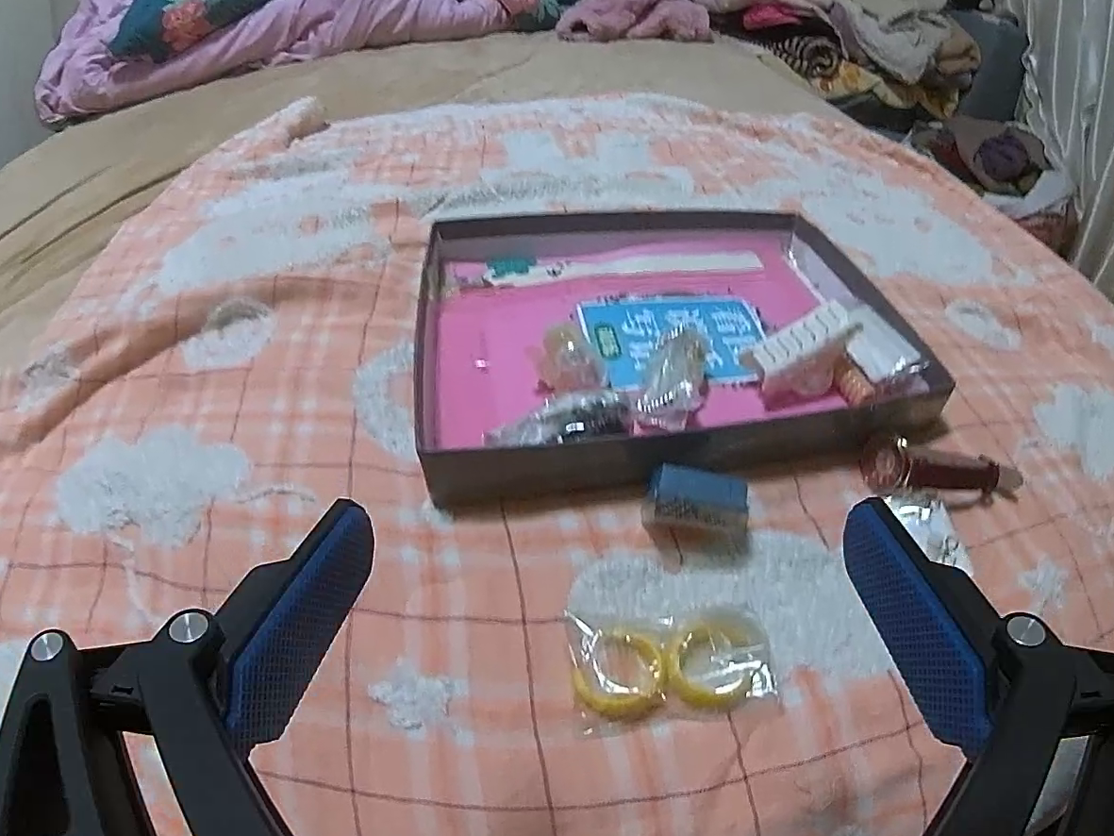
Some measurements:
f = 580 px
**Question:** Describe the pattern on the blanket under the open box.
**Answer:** It has a peach and white plaid pattern with fluffy white cloud-like shapes.

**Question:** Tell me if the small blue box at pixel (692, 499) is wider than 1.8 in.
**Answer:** Nope

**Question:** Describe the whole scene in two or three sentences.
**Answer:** A shallow, dark-rimmed box with a pink inside sits on a blanket-covered bed, holding several small items. In front of it are a small blue-topped block, a watch and a clear packet with yellow rings, with black and blue gripper fingers on either side. Bedding and clothes are piled at the back.

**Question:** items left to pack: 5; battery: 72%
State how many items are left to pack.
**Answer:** 5 items

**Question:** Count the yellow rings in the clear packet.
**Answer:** There are two yellow rings.

